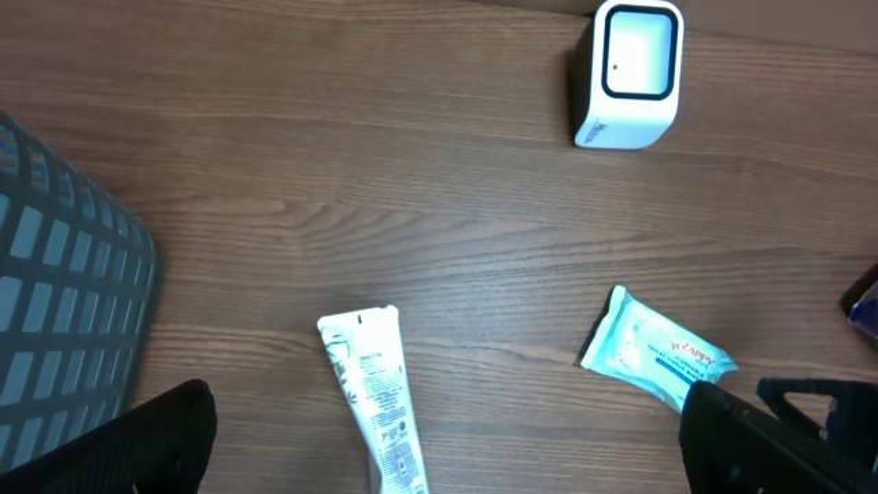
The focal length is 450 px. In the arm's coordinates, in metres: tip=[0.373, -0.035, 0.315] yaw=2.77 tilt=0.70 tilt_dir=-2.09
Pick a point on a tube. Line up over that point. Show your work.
Tube: pixel (358, 334)
Going straight down, the gripper lands at: (396, 368)
Error right in the picture ≈ -0.033 m
Error up in the picture ≈ 0.028 m
Picture right, in the arm's axes = (cos(yaw), sin(yaw)) = (cos(2.77), sin(2.77)) = (-0.932, 0.363)
Picture up, in the arm's axes = (-sin(yaw), cos(yaw)) = (-0.363, -0.932)
Move = error right * picture right + error up * picture up = -0.033 * (-0.932, 0.363) + 0.028 * (-0.363, -0.932) = (0.021, -0.038) m
New position = tip + move = (0.373, -0.035) + (0.021, -0.038) = (0.394, -0.073) m
Distance to move = sqrt(0.021^2 + (-0.038)^2) = 0.043 m
Lined up before moving (within 0.02 m)? 0.043 >= 0.02, so no
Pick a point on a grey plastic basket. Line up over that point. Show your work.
Grey plastic basket: pixel (80, 268)
Going straight down, the gripper lands at: (396, 368)
Error right in the picture ≈ -0.197 m
Error up in the picture ≈ 0.059 m
Picture right, in the arm's axes = (cos(yaw), sin(yaw)) = (cos(2.77), sin(2.77)) = (-0.932, 0.363)
Picture up, in the arm's axes = (-sin(yaw), cos(yaw)) = (-0.363, -0.932)
Move = error right * picture right + error up * picture up = -0.197 * (-0.932, 0.363) + 0.059 * (-0.363, -0.932) = (0.162, -0.126) m
New position = tip + move = (0.373, -0.035) + (0.162, -0.126) = (0.535, -0.161) m
Distance to move = sqrt(0.162^2 + (-0.126)^2) = 0.205 m
Lined up before moving (within 0.02 m)? 0.205 >= 0.02, so no
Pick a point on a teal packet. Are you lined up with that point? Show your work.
Teal packet: pixel (645, 350)
Going straight down, the gripper lands at: (396, 368)
Error right in the picture ≈ 0.227 m
Error up in the picture ≈ 0.017 m
Picture right, in the arm's axes = (cos(yaw), sin(yaw)) = (cos(2.77), sin(2.77)) = (-0.932, 0.363)
Picture up, in the arm's axes = (-sin(yaw), cos(yaw)) = (-0.363, -0.932)
Move = error right * picture right + error up * picture up = 0.227 * (-0.932, 0.363) + 0.017 * (-0.363, -0.932) = (-0.218, 0.067) m
New position = tip + move = (0.373, -0.035) + (-0.218, 0.067) = (0.155, 0.032) m
Distance to move = sqrt((-0.218)^2 + 0.067^2) = 0.228 m
Lined up (within 0.02 m)? 0.228 >= 0.02, so no
